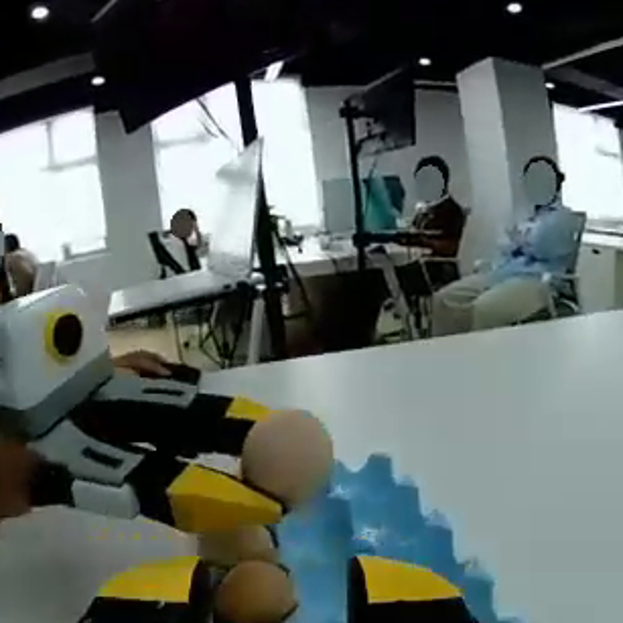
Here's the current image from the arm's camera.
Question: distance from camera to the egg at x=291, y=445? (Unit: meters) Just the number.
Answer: 0.186

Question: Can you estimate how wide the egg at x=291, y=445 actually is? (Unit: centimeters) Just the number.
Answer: 4.1

